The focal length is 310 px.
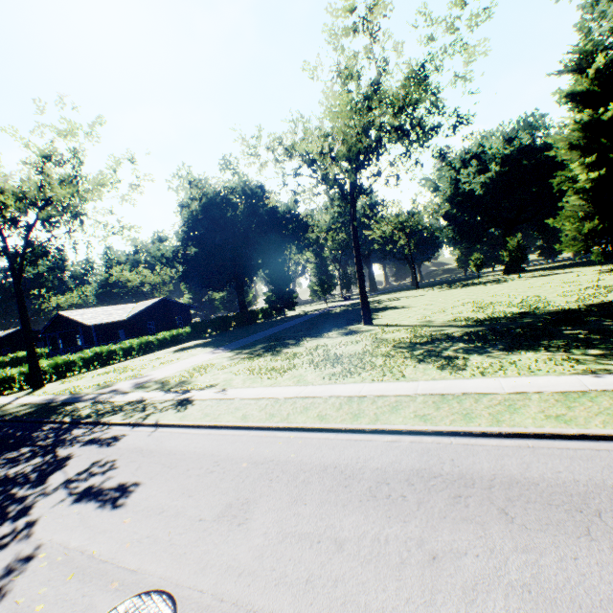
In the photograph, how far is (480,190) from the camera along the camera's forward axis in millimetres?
52781

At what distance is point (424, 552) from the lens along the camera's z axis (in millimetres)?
4008

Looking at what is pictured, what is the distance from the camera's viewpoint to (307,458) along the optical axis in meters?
6.82

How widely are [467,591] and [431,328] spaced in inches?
672

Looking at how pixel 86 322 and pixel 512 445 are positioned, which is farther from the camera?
pixel 86 322

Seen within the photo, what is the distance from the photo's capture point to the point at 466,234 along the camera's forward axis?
62344 millimetres

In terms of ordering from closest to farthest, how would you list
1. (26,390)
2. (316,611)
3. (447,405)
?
(316,611) → (447,405) → (26,390)

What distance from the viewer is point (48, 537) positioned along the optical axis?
570 cm

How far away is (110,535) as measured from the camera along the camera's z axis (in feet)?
17.9

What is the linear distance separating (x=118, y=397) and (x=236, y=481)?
12438 millimetres

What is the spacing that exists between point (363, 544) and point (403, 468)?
1.87 metres

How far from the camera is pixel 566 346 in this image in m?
11.1

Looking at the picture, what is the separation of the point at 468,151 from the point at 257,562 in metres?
71.2

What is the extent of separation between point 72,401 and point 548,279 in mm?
46415

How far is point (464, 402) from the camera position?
7879mm

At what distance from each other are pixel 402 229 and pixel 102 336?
5428 cm

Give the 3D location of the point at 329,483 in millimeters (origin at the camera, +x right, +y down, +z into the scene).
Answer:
(444, 3340, 5793)

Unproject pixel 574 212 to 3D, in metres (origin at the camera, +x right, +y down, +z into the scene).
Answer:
(31.72, -11.18, 36.31)

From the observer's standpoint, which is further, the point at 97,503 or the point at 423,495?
the point at 97,503

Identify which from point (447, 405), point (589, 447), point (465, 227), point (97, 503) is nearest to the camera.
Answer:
point (589, 447)

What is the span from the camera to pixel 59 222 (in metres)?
22.8

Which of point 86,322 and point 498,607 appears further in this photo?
point 86,322

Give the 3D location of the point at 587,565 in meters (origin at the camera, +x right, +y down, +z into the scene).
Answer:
(3.19, 2.94, 3.47)
